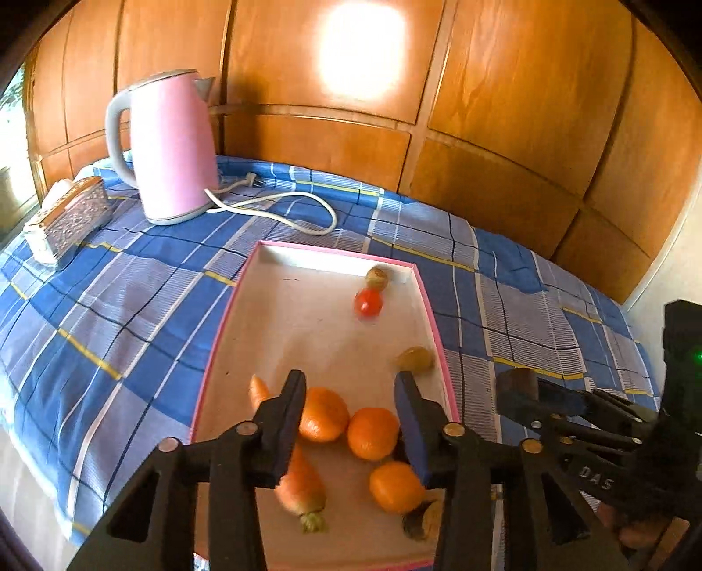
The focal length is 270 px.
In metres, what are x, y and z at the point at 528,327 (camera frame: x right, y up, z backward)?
(0.254, -0.031, -0.320)

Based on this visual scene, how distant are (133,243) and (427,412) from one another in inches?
17.08

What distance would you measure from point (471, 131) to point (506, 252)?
226 millimetres

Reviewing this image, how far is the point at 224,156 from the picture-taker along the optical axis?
447 mm

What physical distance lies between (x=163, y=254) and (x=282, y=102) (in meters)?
0.338

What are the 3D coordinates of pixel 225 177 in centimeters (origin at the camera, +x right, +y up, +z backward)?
(-25.0, 26.1, -46.2)

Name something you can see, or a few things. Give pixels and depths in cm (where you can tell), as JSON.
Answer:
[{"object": "pink kettle", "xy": [171, 145], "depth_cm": 26.8}, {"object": "silver patterned box", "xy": [70, 215]}, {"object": "white cord", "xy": [281, 204]}, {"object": "pink-rimmed tray", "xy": [333, 254], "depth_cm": 30.0}, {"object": "red tomato", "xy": [367, 302], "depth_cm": 26.8}]

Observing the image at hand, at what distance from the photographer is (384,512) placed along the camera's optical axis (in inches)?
5.84

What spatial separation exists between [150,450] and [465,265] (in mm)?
446

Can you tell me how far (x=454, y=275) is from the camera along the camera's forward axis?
36.5 centimetres

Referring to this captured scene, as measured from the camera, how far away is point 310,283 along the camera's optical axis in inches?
11.61

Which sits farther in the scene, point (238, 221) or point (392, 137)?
point (392, 137)

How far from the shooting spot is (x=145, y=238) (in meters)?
0.314

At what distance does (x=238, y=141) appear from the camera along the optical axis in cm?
43.4

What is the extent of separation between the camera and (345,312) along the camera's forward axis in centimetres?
27.5

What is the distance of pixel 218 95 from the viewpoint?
0.366 meters

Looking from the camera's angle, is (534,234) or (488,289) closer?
(488,289)

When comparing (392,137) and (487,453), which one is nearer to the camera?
(487,453)
